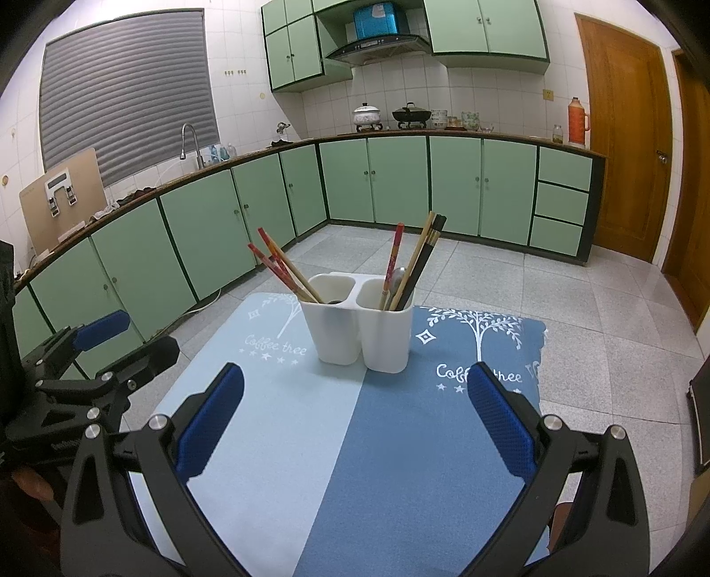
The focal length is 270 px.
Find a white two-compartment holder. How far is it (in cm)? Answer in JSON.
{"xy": [349, 327], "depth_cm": 36.1}
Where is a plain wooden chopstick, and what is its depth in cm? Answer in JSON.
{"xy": [430, 219], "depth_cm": 32.9}
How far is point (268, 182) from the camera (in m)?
1.704
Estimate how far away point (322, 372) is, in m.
0.402
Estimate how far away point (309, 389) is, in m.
0.379
